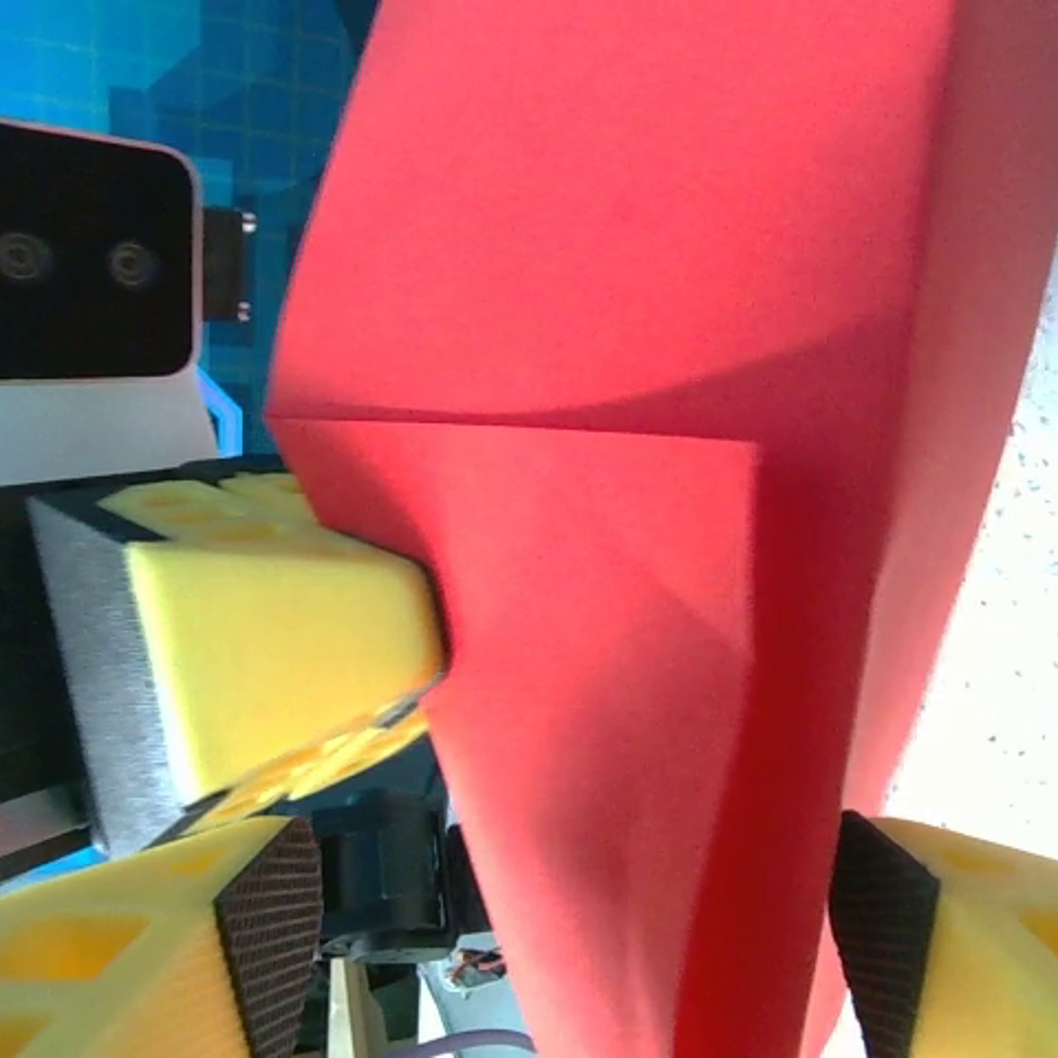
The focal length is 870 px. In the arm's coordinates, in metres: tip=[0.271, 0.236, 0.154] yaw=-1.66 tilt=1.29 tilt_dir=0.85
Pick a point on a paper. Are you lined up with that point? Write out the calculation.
Paper: pixel (627, 554)
Going straight down, the gripper lands at: (657, 851)
Gap right in the picture ≈ 0.005 m (measured parallel to the ground, though from here the point appears left of the landing spot)
Gap up in the picture ≈ 0.032 m
Picture right, in the arm's axes = (cos(yaw), sin(yaw)) = (cos(-1.66), sin(-1.66)) = (-0.089, -0.996)
Picture up, in the arm's axes = (-sin(yaw), cos(yaw)) = (0.996, -0.089)
Move = gap right · picture right + gap up · picture up = 0.005 · (-0.089, -0.996) + 0.032 · (0.996, -0.089) = (0.031, -0.008) m
New position = tip + move = (0.271, 0.236) + (0.031, -0.008) = (0.302, 0.228) m
Distance to move = √(0.031² + (-0.008)²) = 0.032 m
Lined up (within 0.02 m)? 0.032 ≥ 0.02, so no
